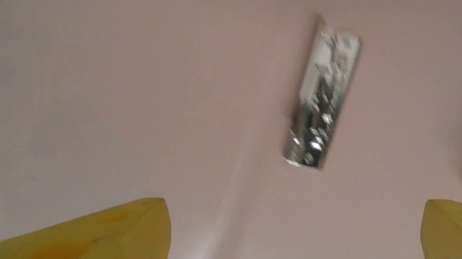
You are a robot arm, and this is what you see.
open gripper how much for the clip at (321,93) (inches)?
1.4 inches
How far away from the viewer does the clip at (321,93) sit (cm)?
27.6 centimetres
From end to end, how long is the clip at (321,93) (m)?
0.101 metres
